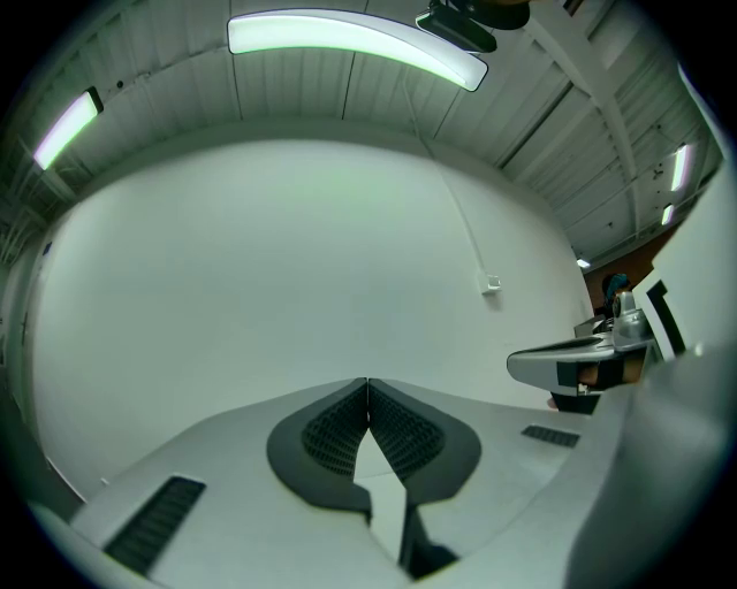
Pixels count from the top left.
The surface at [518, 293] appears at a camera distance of 0.726 m.
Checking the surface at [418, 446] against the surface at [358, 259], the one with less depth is the surface at [418, 446].
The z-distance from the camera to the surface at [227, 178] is 0.549 m.
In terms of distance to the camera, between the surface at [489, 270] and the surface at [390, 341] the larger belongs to the surface at [489, 270].
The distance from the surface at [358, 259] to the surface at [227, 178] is 0.702 m.
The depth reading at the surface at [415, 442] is 0.063 m.
